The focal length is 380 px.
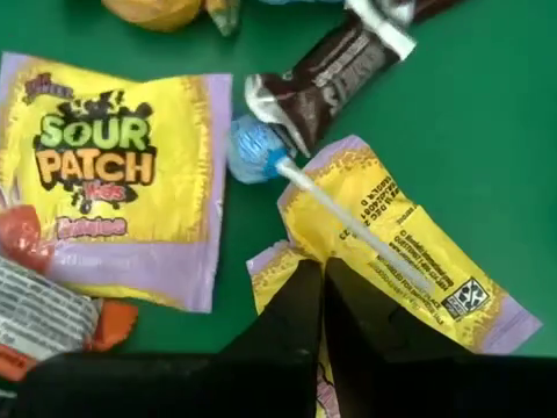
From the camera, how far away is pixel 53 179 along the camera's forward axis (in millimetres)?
122

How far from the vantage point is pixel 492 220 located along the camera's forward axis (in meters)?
0.15

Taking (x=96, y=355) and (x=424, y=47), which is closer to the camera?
(x=96, y=355)

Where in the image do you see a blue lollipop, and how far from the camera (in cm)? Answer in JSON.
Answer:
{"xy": [253, 148], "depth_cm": 12.0}

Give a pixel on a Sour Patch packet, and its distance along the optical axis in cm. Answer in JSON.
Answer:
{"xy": [108, 187], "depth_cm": 12.2}

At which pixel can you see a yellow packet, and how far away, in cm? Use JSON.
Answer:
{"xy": [390, 237], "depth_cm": 11.5}

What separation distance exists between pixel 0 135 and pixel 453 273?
154 millimetres

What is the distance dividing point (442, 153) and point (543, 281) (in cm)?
6.6

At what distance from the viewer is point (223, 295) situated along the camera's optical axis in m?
0.13

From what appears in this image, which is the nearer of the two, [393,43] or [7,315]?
[7,315]

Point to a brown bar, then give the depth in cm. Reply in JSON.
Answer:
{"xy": [326, 79], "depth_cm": 12.6}

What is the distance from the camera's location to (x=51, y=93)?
0.410 ft

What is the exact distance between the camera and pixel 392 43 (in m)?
0.14

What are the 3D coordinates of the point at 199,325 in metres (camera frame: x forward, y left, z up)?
(0.130, 0.028, -0.041)

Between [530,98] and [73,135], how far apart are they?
17.7cm

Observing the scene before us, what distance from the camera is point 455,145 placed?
0.15 metres

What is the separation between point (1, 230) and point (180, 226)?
0.194ft

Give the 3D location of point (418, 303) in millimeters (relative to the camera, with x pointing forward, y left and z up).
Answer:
(112, -42, -28)

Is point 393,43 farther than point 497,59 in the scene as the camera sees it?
No

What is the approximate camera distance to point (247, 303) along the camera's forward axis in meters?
0.13

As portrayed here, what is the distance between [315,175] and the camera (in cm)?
11.8
